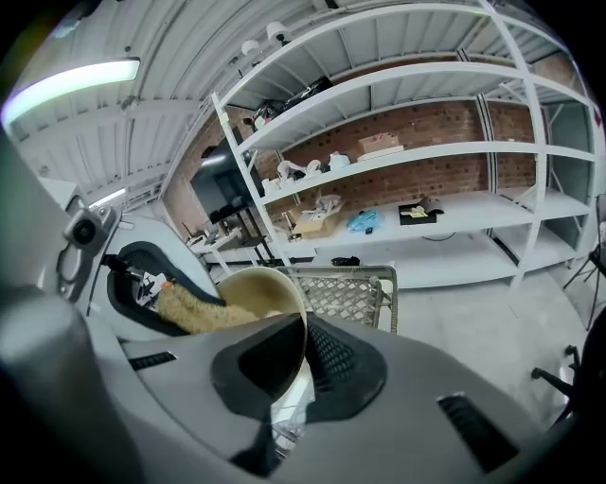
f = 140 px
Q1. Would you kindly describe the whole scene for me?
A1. This is a wide-angle view of an indoor workspace with a white ribbed ceiling and bright lighting. Large white shelves holding a few assorted items stand in front of a brick wall, with a dark screen to their left. In the foreground, the grey and black gripper is in front of a round tan container and a wire basket, with a fuzzy tan object to the left.

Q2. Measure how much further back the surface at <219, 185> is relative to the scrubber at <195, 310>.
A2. 1.18 meters

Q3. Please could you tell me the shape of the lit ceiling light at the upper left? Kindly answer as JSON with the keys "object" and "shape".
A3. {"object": "ceiling light", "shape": "long and narrow"}

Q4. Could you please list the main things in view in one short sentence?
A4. I can see white shelves, a brick wall, a dark screen, a ceiling light, a wire basket, a round tan container, a fuzzy tan object and the gripper.

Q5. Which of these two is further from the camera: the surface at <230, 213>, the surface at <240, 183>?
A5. the surface at <230, 213>

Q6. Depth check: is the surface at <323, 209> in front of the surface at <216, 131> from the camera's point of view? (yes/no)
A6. yes

